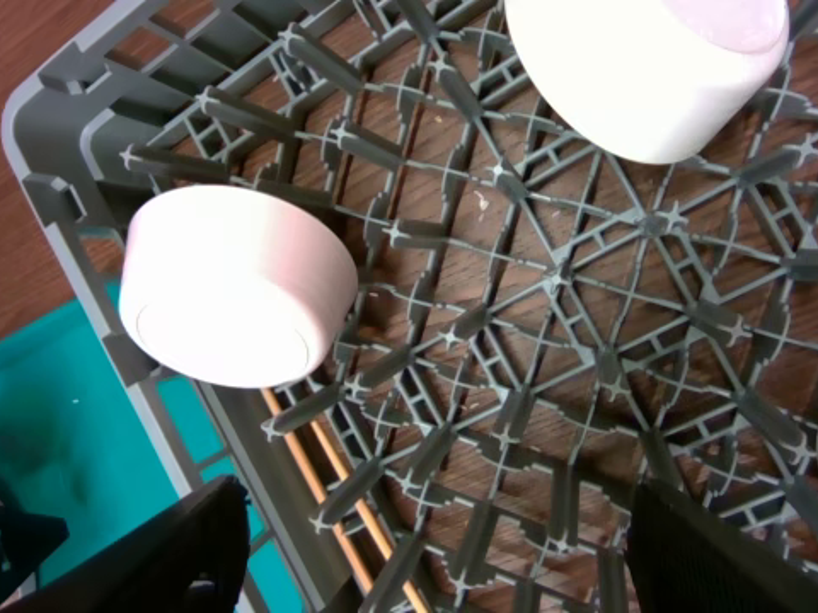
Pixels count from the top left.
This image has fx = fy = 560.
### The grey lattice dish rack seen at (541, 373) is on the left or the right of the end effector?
With the gripper as reference, the grey lattice dish rack sits to the right.

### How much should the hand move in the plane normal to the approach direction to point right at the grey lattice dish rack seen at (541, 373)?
In gripper coordinates, pointing the fingers straight at the grey lattice dish rack seen at (541, 373) calls for a shift of 5.9 cm to the right and 10.0 cm down.

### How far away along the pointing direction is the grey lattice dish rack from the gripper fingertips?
In the gripper's forward direction, the gap from the tips to the grey lattice dish rack measures 20.6 cm.

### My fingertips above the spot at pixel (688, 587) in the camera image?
Yes.

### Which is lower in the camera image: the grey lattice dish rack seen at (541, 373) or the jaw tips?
In the camera image, the jaw tips appear lower than the grey lattice dish rack seen at (541, 373).

